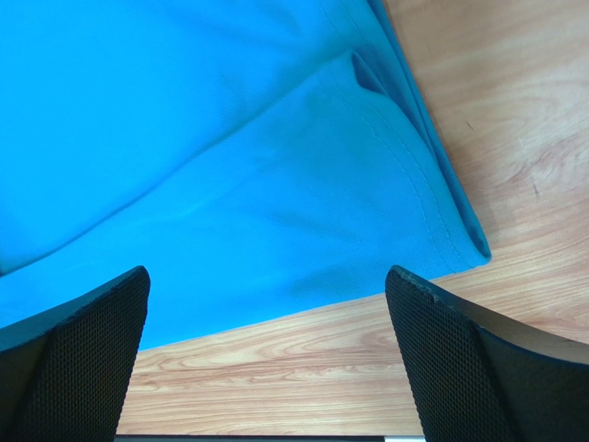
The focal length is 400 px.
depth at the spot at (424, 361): 0.112 metres.
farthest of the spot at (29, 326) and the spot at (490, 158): The spot at (490, 158).
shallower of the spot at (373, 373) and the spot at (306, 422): The spot at (373, 373).
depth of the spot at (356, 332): 0.238 metres.
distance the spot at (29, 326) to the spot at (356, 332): 0.186 metres.
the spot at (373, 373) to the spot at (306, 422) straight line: 0.075 metres.
